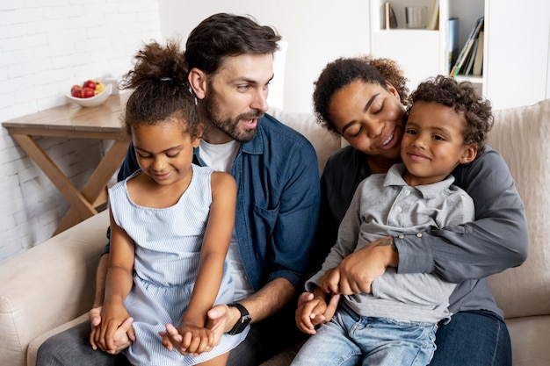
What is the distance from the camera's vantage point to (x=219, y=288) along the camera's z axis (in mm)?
1541

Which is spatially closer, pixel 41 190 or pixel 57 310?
pixel 57 310

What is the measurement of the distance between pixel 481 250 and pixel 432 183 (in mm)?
210

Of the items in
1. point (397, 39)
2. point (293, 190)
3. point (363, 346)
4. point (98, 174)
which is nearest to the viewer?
point (363, 346)

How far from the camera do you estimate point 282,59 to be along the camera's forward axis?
3.60 metres

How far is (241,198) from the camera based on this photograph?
5.72 ft

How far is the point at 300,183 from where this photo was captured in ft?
5.60

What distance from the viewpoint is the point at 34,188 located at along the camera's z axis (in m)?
3.45

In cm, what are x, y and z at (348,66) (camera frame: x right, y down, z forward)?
(20, -32, 166)

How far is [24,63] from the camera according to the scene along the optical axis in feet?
10.6

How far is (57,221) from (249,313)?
2474 millimetres

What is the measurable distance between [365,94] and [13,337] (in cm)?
119

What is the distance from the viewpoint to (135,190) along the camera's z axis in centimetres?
165

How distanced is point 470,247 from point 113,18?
10.4ft

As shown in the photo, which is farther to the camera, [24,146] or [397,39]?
[397,39]

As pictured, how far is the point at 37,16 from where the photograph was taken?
330cm

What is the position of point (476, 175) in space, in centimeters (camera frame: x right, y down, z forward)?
(49, -2, 146)

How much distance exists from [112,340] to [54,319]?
1.29 feet

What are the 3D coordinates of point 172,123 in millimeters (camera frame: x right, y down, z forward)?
(-257, -150, 1502)

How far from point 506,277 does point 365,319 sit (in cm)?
48

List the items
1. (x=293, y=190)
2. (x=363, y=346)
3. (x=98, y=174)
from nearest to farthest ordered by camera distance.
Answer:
(x=363, y=346), (x=293, y=190), (x=98, y=174)

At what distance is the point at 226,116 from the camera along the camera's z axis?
169 centimetres
